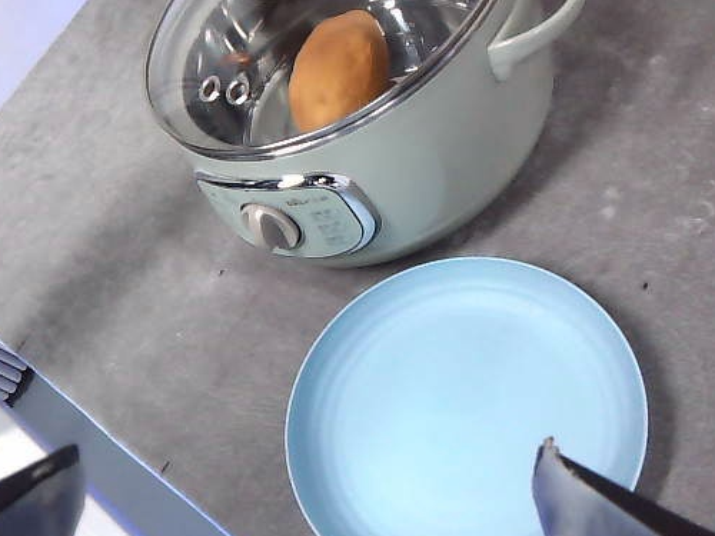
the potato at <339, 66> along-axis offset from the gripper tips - 32.3 centimeters
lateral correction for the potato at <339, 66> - right
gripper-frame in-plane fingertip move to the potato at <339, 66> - right by 1.8 centimeters; up by 8.5 centimeters
